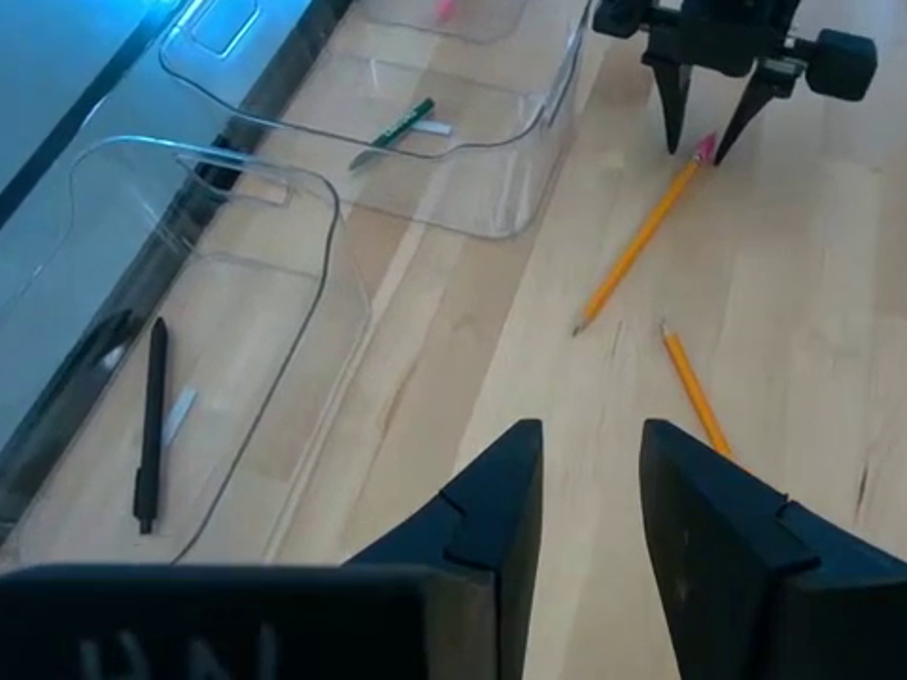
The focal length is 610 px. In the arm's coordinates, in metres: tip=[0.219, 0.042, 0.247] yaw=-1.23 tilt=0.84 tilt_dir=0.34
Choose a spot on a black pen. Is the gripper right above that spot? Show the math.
Black pen: pixel (157, 361)
Where the gripper would land: (560, 603)
Offset right in the image ≈ -0.263 m
Offset up in the image ≈ 0.148 m
Image right, in the arm's axes = (cos(yaw), sin(yaw)) = (cos(-1.23), sin(-1.23)) = (0.334, -0.942)
Image up, in the arm's axes = (-sin(yaw), cos(yaw)) = (0.942, 0.334)
Move = offset right × image right + offset up × image up = -0.263 × (0.334, -0.942) + 0.148 × (0.942, 0.334) = (0.052, 0.297) m
Target = tip + move = (0.219, 0.042) + (0.052, 0.297) = (0.271, 0.339) m
Length of the move = √(0.052² + 0.297²) = 0.302 m
Lined up (within 0.02 m)? 0.302 ≥ 0.02, so no
